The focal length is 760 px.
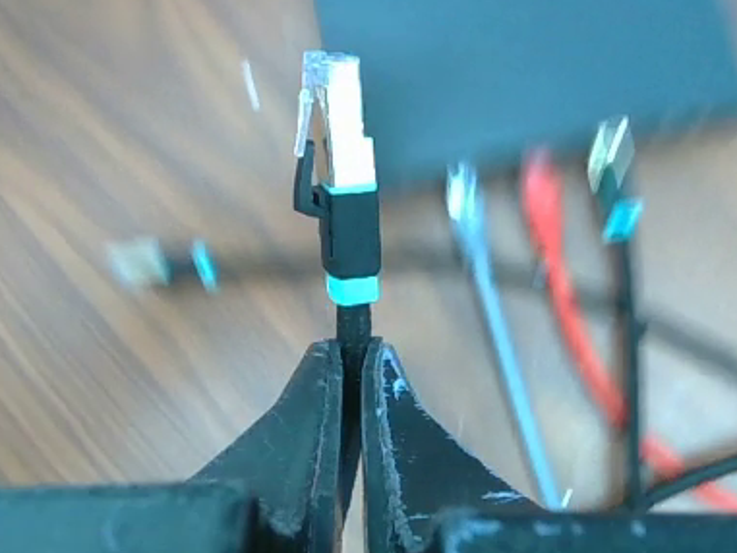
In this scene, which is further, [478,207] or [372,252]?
[478,207]

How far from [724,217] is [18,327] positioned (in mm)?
297

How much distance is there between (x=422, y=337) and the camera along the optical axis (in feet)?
1.002

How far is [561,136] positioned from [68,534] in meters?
0.277

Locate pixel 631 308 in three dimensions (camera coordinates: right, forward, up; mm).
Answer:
(101, 293, -12)

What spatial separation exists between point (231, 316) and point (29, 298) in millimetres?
92

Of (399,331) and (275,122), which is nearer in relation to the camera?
(399,331)

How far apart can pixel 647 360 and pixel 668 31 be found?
12.7 cm

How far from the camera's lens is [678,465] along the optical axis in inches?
11.21

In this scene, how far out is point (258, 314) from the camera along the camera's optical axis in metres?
0.316

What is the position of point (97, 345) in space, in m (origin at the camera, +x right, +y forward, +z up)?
(-0.115, 0.321, -0.029)

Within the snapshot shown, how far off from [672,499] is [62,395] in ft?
0.807

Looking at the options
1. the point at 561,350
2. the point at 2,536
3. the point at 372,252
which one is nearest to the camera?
the point at 2,536

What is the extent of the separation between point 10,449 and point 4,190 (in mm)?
115

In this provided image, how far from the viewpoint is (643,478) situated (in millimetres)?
282

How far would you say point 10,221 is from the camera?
33.8cm

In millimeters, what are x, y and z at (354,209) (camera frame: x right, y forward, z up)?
(-2, 129, 11)

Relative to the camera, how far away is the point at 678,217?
0.991 feet

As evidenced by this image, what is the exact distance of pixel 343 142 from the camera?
0.410 feet

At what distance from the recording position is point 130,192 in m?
0.333

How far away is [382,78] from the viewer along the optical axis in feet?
0.990

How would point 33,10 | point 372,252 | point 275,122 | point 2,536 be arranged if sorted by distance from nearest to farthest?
point 2,536, point 372,252, point 275,122, point 33,10

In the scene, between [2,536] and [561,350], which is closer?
[2,536]
